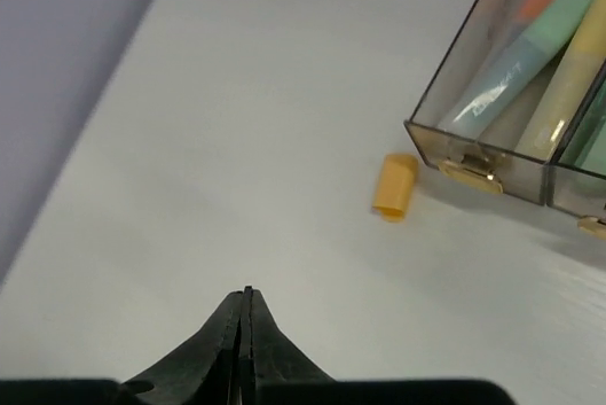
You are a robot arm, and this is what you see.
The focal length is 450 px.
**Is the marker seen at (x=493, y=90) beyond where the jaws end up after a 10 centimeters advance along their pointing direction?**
yes

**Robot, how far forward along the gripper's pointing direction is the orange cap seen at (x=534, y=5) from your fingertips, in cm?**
Approx. 21.5 centimeters.

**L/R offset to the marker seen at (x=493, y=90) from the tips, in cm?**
From here, 14.6 centimeters to the right.

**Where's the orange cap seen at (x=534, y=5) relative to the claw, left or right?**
I'd say right.

